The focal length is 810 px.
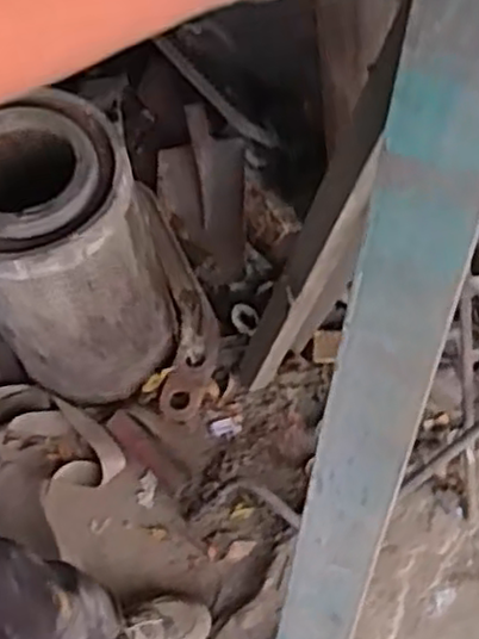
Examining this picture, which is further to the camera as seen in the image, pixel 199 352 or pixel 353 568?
pixel 199 352

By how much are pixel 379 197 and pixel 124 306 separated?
66.3 centimetres

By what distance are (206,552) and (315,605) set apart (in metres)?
0.396

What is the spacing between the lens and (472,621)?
126.7cm

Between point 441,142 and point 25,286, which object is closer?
point 441,142

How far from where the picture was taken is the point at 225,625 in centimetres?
132.4

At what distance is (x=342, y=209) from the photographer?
38.71 inches

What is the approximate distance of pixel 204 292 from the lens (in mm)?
1573

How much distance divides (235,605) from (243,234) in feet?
2.293

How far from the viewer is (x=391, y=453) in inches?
33.29

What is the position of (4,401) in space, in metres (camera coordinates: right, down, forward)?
(-0.425, 0.152, 1.525)

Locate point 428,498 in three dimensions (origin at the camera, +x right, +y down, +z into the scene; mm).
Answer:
(319, 303, 1325)

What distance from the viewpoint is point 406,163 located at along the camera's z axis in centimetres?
68.2

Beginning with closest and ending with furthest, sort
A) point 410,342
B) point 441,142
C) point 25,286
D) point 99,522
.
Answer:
point 441,142
point 410,342
point 25,286
point 99,522

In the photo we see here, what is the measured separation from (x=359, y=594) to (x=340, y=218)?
18.38 inches

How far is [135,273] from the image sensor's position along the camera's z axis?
4.082ft

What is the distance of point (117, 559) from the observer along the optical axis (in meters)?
1.403

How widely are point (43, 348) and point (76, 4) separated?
3.144 feet

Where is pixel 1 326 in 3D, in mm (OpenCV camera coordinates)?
(-353, 13, 1265)

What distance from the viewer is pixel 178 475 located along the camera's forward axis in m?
1.447

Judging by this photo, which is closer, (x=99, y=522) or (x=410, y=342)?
(x=410, y=342)

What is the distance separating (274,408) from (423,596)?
419 millimetres

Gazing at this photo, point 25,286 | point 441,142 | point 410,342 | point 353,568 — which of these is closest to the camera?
point 441,142
